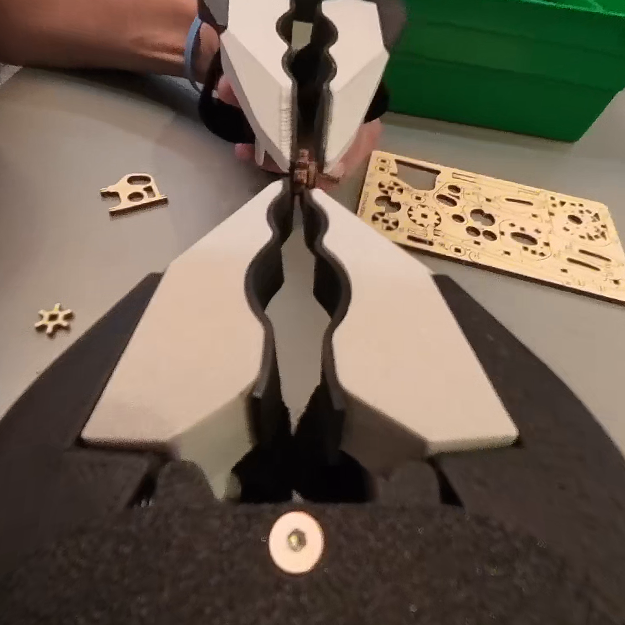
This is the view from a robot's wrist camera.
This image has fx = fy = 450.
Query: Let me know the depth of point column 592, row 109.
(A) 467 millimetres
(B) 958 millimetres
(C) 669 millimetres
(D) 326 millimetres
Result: (D) 326 millimetres
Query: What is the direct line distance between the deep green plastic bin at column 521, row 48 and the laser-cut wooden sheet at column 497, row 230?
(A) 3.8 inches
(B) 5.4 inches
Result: (B) 5.4 inches
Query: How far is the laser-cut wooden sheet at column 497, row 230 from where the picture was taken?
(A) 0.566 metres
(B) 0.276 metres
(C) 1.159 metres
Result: (B) 0.276 metres
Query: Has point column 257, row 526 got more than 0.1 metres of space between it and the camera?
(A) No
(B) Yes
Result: (A) No
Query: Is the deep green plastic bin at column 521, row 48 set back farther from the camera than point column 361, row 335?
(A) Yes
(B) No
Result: (A) Yes
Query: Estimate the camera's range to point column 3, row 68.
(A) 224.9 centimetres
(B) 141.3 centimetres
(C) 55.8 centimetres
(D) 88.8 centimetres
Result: (B) 141.3 centimetres
